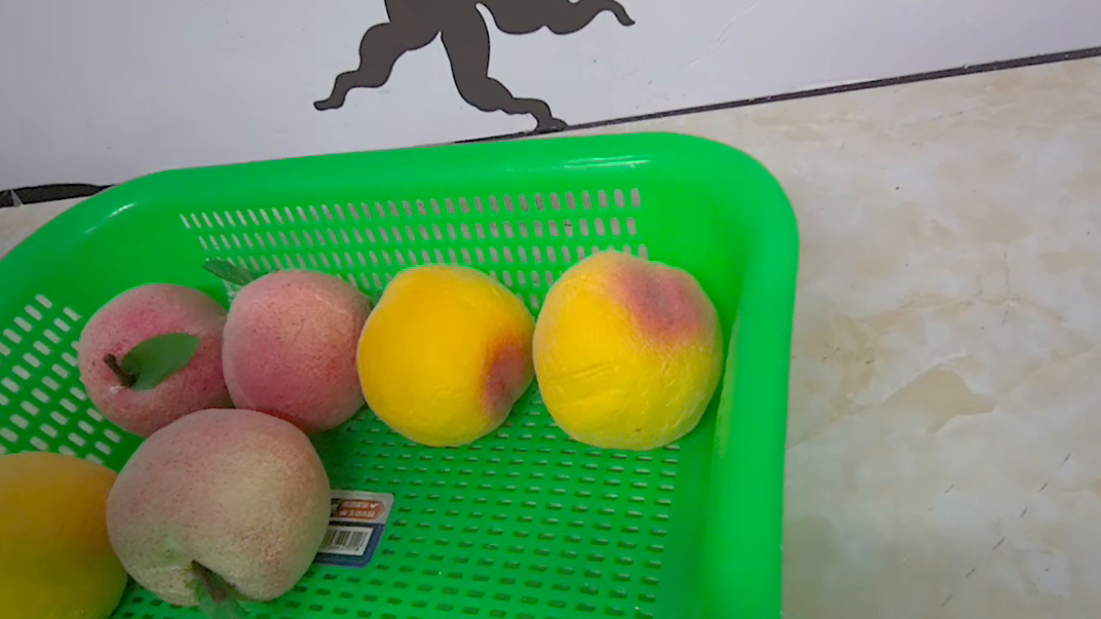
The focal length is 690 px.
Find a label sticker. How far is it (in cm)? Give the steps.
Location: (359, 512)
Edges: (346, 566), (364, 492)
Size in pixels = sqrt((364 - 346)^2 + (566 - 492)^2) = 76 px
True size ≈ 3.3 cm
Depth = focal length * true size / size in pixels = 690 * 3.3 / 76 = 30.0 cm
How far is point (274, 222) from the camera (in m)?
0.347
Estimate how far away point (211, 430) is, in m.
0.272
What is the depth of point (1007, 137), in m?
0.400
